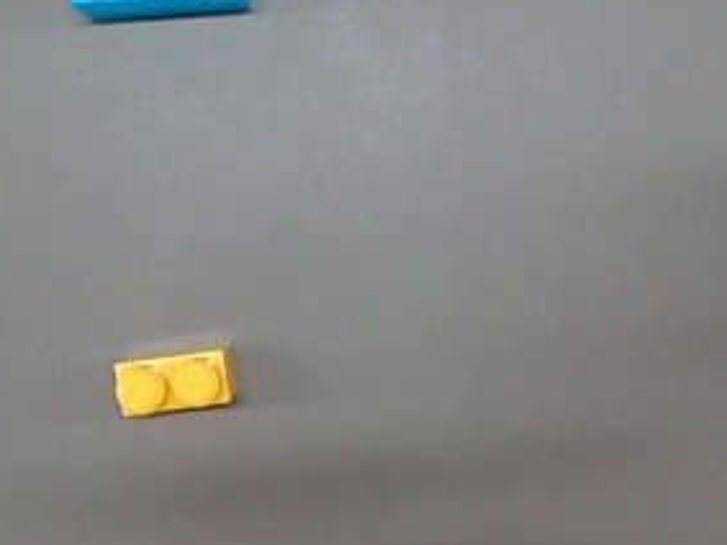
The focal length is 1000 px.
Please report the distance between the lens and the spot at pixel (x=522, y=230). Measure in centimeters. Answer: 61.0
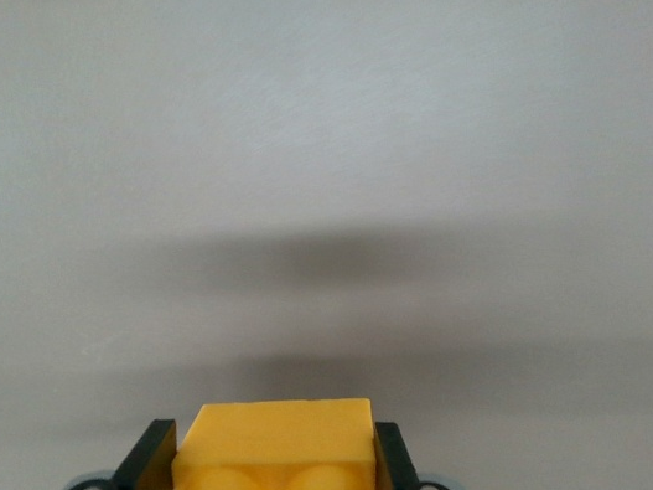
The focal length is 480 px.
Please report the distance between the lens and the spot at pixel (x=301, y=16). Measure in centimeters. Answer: 23.0
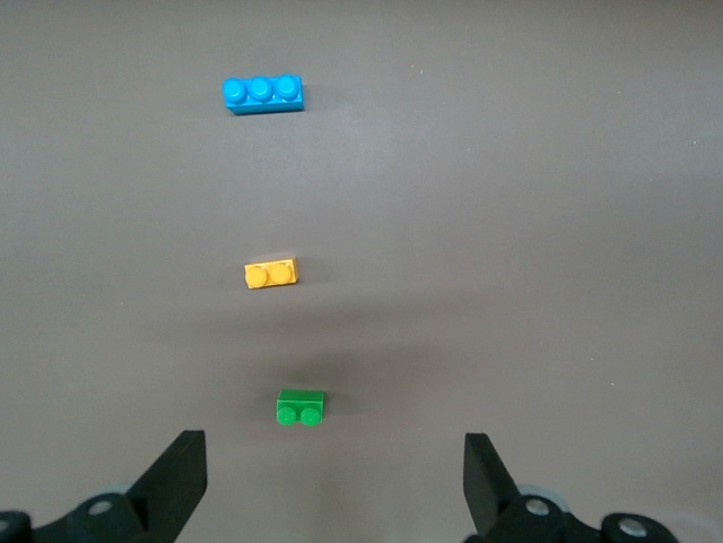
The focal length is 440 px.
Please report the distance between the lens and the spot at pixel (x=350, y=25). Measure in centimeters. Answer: 56.2
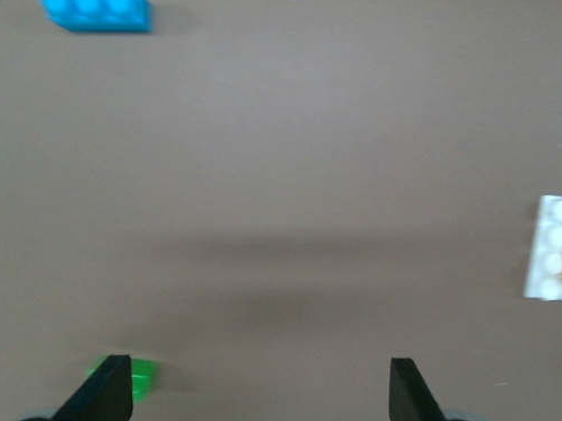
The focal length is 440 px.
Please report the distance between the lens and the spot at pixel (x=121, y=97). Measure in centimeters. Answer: 50.1
